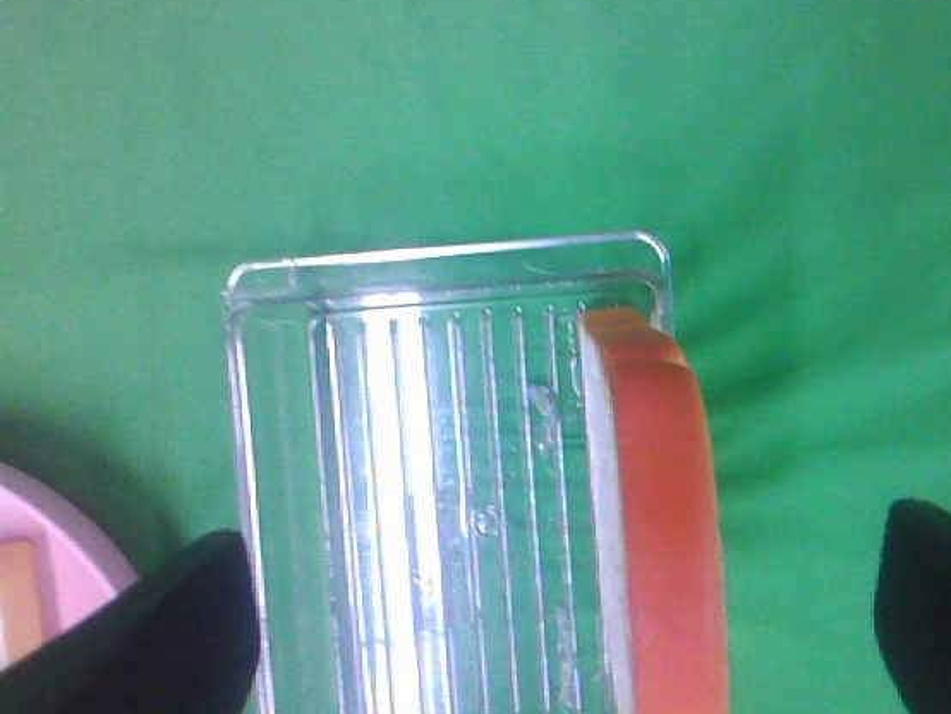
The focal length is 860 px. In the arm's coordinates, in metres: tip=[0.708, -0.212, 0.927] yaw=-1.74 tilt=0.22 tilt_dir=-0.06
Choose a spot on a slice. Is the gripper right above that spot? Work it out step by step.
Slice: pixel (661, 574)
Spot straight below the gripper: (550, 366)
Offset right in the image ≈ 0.021 m
Offset up in the image ≈ -0.016 m
Image right, in the arm's axes = (cos(yaw), sin(yaw)) = (cos(-1.74), sin(-1.74)) = (-0.168, -0.986)
Image up, in the arm's axes = (-sin(yaw), cos(yaw)) = (0.986, -0.168)
Move = offset right × image right + offset up × image up = 0.021 × (-0.168, -0.986) + (-0.016) × (0.986, -0.168) = (-0.019, -0.018) m
Target = tip + move = (0.708, -0.212) + (-0.019, -0.018) = (0.689, -0.230) m
Distance to move = √((-0.019)² + (-0.018)²) = 0.026 m
Lined up (within 0.02 m)? 0.026 ≥ 0.02, so no
